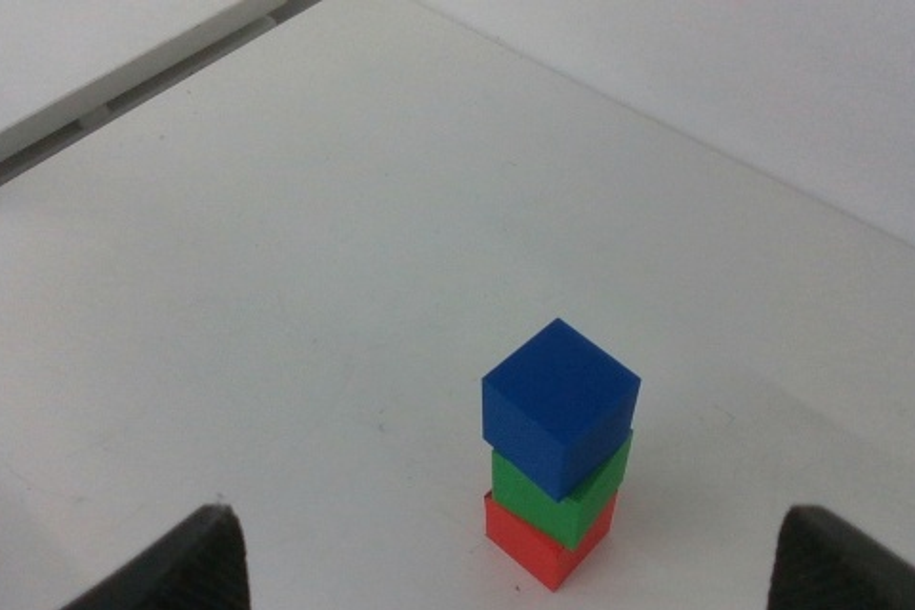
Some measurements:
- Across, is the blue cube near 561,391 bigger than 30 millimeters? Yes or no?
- yes
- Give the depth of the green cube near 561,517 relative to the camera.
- 408 millimeters
